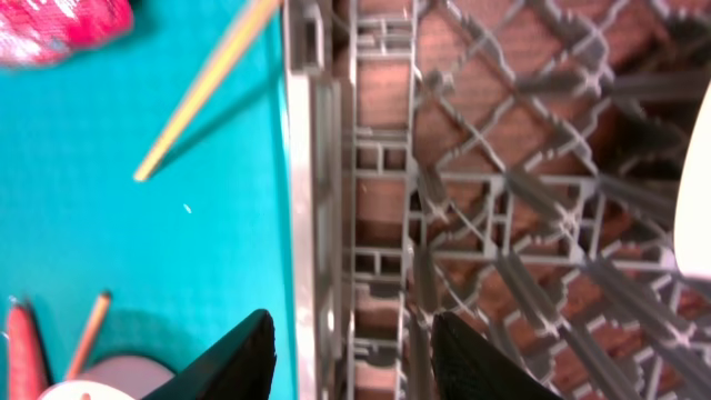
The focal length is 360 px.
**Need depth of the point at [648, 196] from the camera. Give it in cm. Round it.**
Approximately 18 cm

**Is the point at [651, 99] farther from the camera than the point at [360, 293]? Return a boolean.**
False

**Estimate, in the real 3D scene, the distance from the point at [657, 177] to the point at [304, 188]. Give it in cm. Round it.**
Approximately 20 cm

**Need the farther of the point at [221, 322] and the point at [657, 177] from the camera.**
The point at [221, 322]

